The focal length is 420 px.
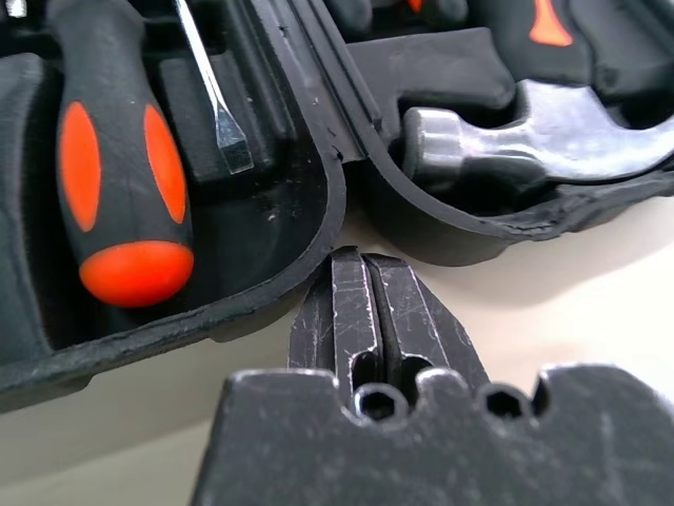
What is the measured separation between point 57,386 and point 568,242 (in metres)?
0.140

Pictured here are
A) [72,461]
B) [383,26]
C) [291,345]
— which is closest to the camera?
[291,345]

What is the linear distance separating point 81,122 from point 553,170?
0.385 ft

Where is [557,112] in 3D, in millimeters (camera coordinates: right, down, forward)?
(67, -41, 124)

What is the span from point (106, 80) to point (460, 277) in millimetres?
106

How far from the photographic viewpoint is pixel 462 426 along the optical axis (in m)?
0.045

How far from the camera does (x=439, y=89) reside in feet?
0.397

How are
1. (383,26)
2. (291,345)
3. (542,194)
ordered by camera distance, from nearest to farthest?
(291,345)
(542,194)
(383,26)

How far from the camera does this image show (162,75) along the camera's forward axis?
0.391ft

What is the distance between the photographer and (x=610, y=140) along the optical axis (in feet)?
0.393

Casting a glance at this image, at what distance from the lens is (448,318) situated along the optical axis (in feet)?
0.232

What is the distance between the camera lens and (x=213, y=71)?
119mm

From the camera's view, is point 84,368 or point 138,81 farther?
point 138,81

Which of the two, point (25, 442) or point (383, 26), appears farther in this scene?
point (383, 26)

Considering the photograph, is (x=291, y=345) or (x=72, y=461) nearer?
(x=291, y=345)

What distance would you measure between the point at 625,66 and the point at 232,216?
13.4 centimetres

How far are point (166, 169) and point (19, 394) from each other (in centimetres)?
5.2

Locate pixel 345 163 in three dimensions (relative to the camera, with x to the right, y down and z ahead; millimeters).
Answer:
(3, -21, 103)

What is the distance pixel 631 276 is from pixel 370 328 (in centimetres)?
10.9

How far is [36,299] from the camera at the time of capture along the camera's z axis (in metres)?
0.078

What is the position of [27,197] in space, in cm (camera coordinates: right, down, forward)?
(-6.5, -1.1, 8.7)

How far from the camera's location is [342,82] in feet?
0.366

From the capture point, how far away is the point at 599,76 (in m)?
0.134
